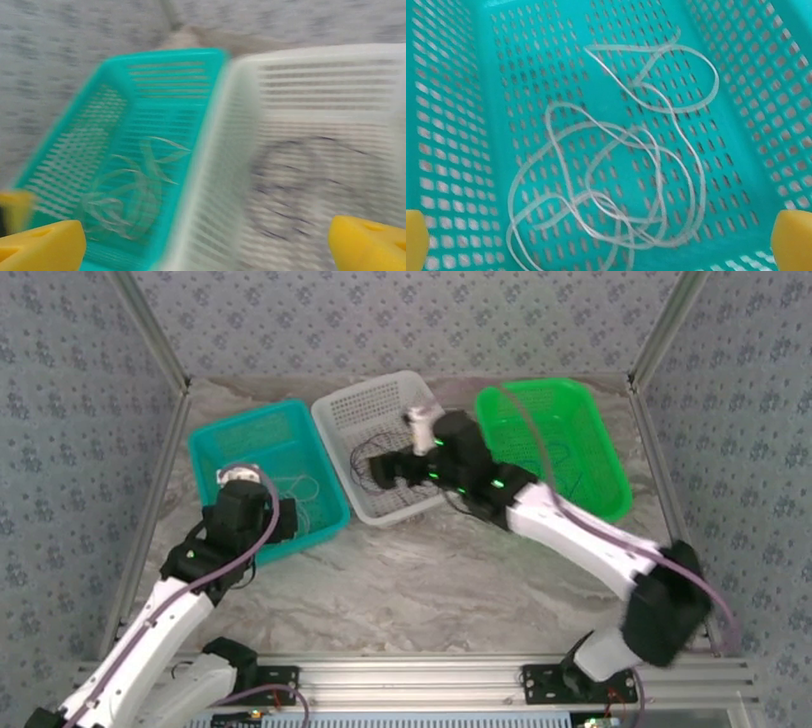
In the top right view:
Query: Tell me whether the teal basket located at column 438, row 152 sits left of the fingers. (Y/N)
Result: Y
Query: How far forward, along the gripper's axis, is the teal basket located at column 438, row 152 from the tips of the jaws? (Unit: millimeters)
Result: 110
